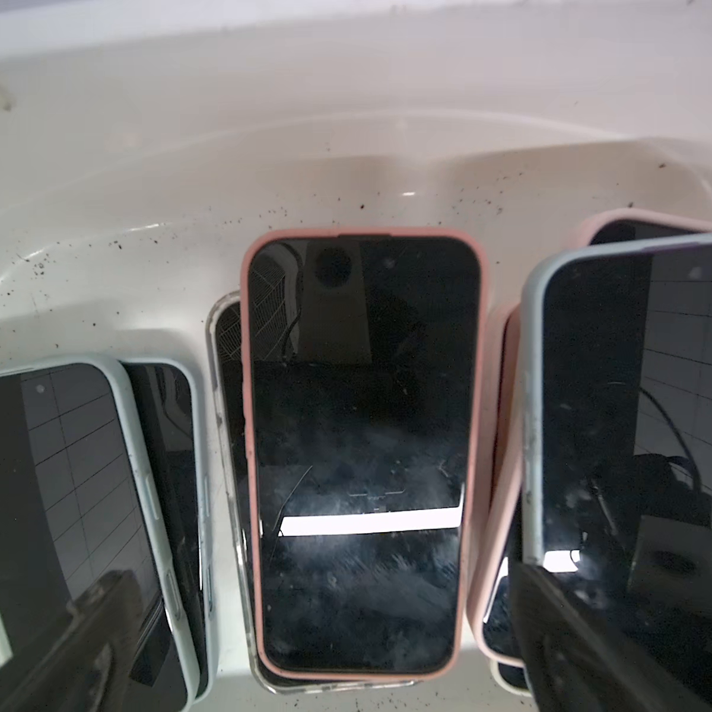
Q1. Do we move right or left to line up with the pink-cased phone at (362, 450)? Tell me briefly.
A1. The lateral correction needed for the pink-cased phone at (362, 450) is to the right.

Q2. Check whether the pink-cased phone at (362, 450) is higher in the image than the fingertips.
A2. Yes.

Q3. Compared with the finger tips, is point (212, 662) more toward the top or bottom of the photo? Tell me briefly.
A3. Point (212, 662) is nearer the bottom of the photo than the finger tips.

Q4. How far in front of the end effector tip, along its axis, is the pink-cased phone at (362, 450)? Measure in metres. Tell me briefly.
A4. The approach-axis offset between the TCP and the pink-cased phone at (362, 450) is 0.041 m.

